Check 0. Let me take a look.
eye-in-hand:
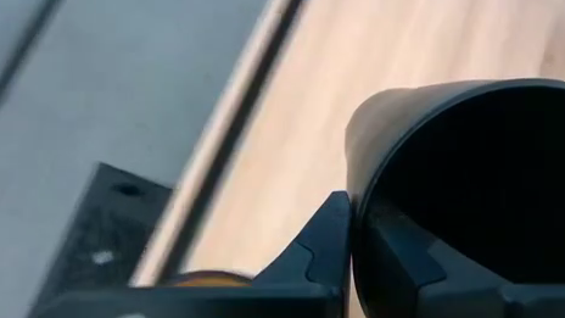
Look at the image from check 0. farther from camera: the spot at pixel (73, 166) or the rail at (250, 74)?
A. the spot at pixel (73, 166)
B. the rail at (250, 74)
A. the spot at pixel (73, 166)
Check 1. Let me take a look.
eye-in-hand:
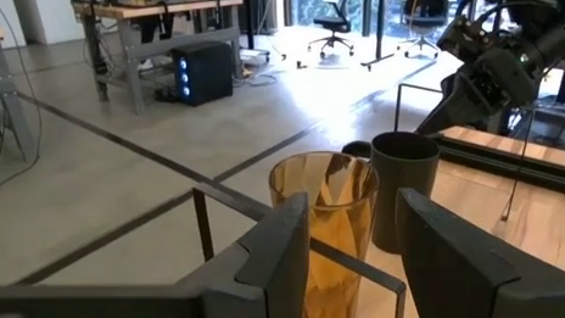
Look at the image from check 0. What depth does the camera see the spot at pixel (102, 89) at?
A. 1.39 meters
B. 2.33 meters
A. 1.39 meters
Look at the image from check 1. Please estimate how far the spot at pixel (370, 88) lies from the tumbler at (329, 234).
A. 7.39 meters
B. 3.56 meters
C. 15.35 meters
B. 3.56 meters
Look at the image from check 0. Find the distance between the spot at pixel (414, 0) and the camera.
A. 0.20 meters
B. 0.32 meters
B. 0.32 meters
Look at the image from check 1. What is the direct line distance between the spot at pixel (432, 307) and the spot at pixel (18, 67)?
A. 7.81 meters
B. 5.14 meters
B. 5.14 meters
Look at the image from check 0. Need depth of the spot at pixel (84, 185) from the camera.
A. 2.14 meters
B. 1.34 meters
B. 1.34 meters
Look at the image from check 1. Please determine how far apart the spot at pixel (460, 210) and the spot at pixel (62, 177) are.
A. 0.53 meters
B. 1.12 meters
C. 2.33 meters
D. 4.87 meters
C. 2.33 meters
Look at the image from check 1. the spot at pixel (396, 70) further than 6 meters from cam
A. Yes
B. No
B. No
